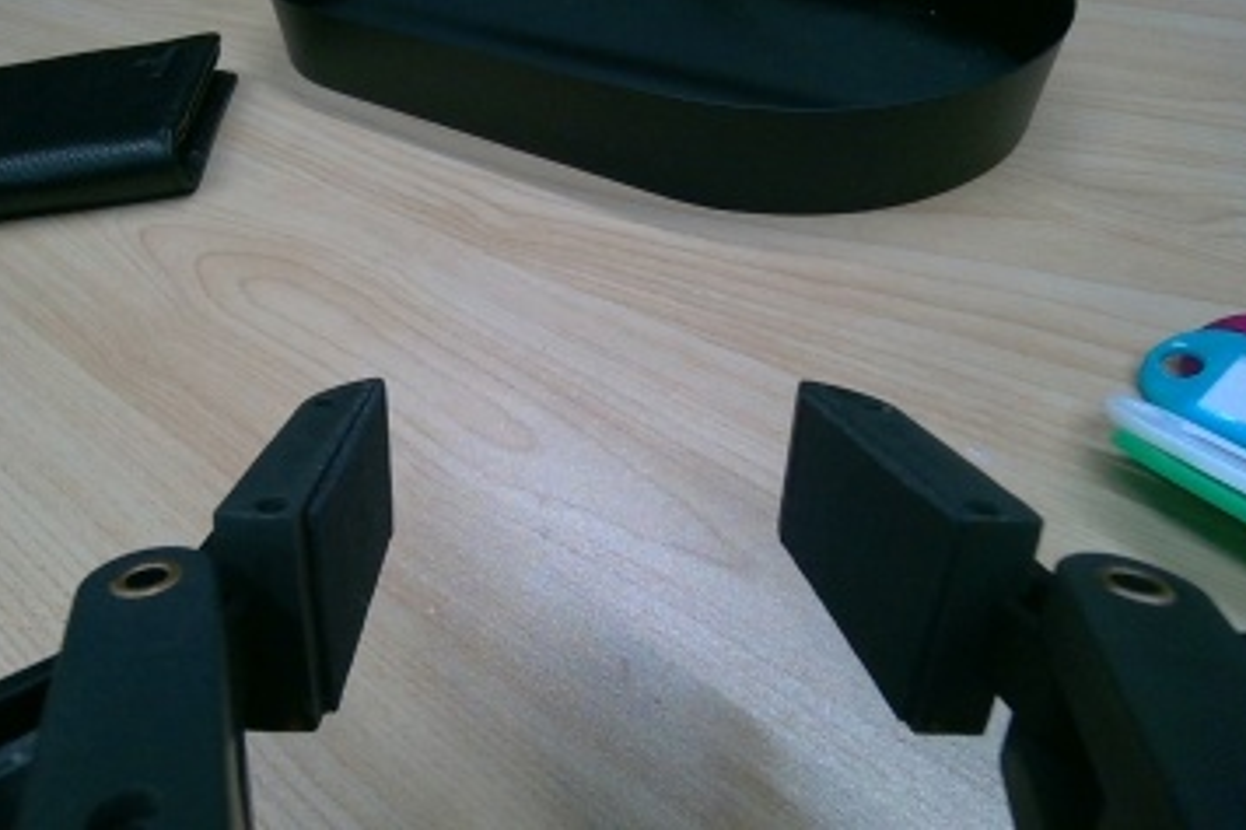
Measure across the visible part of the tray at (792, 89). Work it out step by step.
True size: about 20.3 cm
Edges: (379, 101), (1034, 101)
Apparent size = 1034 - 379 = 655 px
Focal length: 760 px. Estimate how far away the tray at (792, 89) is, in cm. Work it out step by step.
Distance from the camera = focal length * true size / apparent size = 760 * 20.3 / 655 = 23.6 cm
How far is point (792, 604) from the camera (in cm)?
13.1
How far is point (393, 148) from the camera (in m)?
0.253
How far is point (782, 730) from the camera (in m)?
0.117
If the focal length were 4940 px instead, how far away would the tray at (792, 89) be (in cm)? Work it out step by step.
Distance from the camera = focal length * true size / apparent size = 4940 * 20.3 / 655 = 153.1 cm
